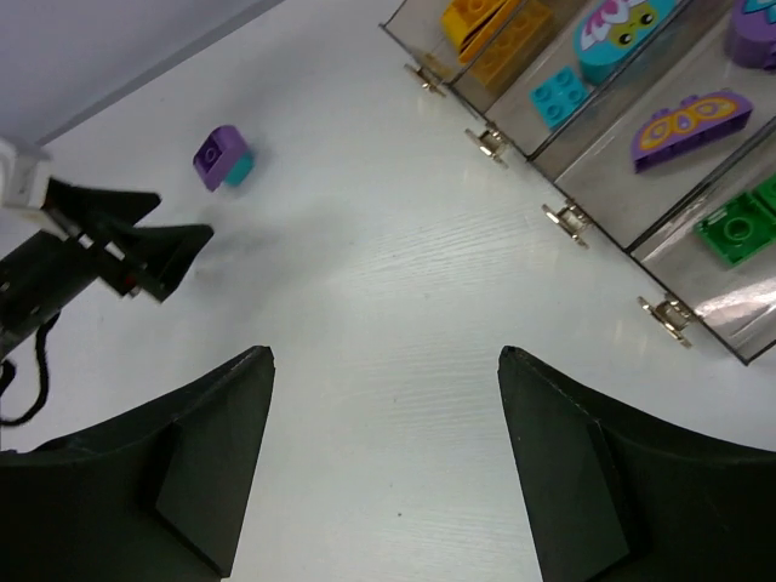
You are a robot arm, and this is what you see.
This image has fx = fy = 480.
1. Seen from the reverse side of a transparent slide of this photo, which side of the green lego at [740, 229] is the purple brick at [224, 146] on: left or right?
right
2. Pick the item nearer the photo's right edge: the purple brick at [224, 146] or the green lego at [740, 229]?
the green lego
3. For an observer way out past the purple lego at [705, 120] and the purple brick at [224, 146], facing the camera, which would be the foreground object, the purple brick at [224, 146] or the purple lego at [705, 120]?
the purple brick
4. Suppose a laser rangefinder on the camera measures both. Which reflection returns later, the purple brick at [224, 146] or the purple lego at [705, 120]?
the purple brick
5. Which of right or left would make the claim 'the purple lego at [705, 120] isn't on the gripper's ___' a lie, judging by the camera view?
right
